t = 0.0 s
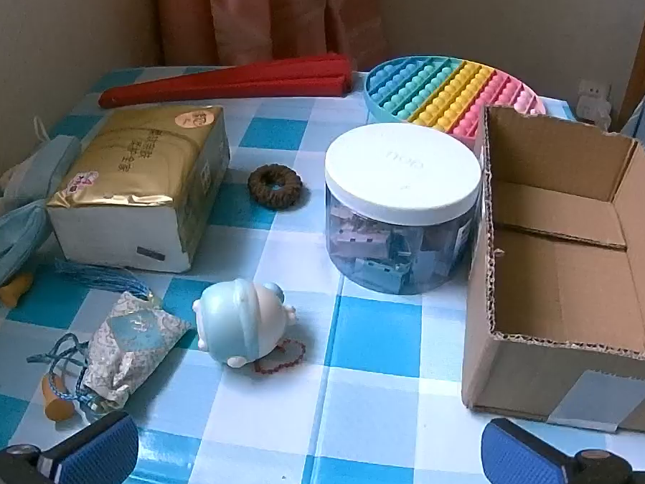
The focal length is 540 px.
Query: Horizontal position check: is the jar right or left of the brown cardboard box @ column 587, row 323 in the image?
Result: left
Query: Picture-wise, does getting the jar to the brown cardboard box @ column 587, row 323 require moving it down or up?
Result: down
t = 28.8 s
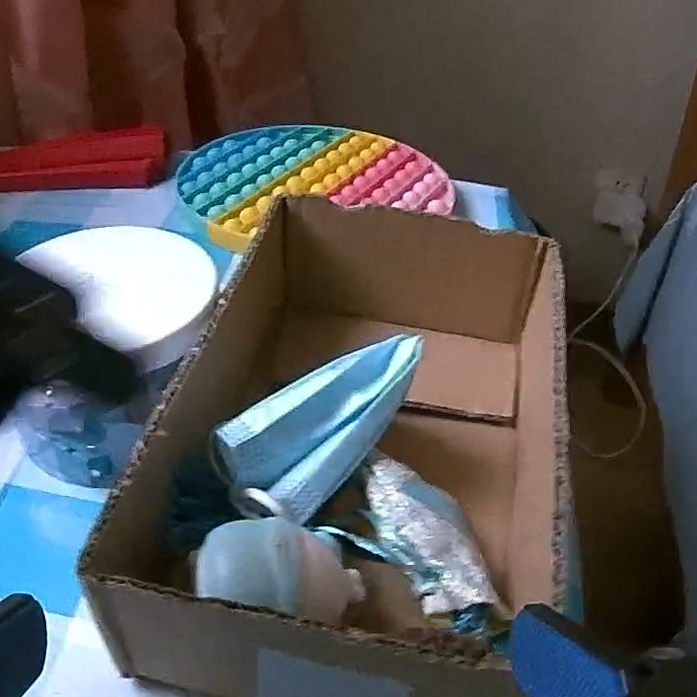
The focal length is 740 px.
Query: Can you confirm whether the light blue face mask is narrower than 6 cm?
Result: Yes.
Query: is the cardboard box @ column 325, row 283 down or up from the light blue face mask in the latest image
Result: up
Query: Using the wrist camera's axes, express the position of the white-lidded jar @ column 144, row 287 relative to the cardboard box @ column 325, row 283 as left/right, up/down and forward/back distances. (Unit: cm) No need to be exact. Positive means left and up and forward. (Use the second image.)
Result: 8, -2, -8
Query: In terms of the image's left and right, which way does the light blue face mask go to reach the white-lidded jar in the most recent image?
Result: left
